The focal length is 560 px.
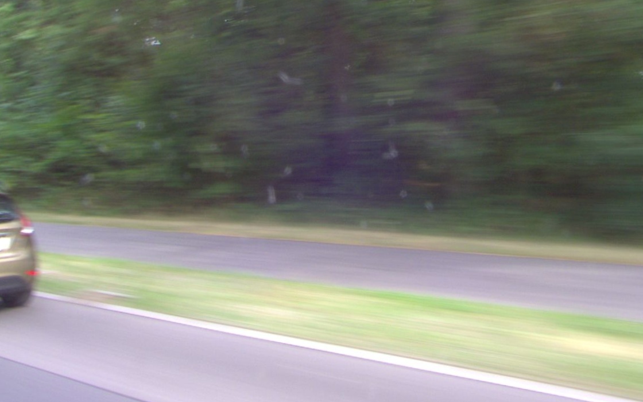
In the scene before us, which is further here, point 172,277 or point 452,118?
point 452,118

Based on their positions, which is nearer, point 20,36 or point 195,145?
point 195,145

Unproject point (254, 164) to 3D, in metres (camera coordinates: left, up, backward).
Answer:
(1.95, 1.04, -16.52)

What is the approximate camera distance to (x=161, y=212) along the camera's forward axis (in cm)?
1675

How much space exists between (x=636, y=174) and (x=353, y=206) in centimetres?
617

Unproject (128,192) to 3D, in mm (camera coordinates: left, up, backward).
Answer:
(5953, 258, -17802)

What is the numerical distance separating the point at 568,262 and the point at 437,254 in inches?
81.0

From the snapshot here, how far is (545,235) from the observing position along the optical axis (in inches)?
435

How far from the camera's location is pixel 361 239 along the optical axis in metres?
11.3

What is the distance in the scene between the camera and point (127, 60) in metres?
23.4

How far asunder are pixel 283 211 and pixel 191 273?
258 inches

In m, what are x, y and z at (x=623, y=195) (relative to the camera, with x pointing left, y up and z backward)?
(-5.35, 0.10, -9.76)

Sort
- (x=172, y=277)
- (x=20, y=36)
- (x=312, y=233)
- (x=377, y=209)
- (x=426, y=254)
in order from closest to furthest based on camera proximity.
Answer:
(x=172, y=277)
(x=426, y=254)
(x=312, y=233)
(x=377, y=209)
(x=20, y=36)

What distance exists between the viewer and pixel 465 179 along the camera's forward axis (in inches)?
532

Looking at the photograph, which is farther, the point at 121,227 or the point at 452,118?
the point at 121,227

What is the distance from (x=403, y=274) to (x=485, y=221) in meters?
4.21

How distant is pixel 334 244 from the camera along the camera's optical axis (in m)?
10.9

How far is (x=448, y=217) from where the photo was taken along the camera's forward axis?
1221cm

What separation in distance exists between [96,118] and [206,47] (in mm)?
5468

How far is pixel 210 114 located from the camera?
15.2 metres

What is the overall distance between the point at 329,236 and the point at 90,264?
465 centimetres

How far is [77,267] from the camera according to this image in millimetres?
9375

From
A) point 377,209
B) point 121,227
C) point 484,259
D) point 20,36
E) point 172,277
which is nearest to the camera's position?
point 172,277
